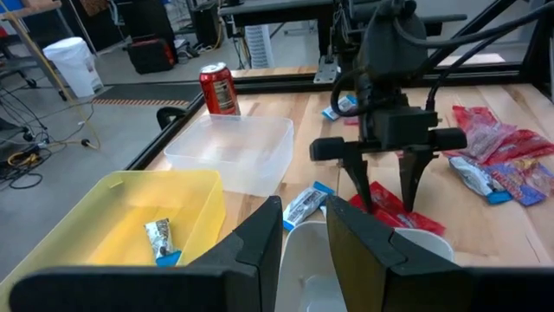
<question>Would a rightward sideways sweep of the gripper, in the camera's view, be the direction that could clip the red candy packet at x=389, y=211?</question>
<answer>yes</answer>
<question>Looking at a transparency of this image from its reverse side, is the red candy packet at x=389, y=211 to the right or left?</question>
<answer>left</answer>
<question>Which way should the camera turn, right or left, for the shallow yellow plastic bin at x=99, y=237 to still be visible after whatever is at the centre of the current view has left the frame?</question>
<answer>left</answer>
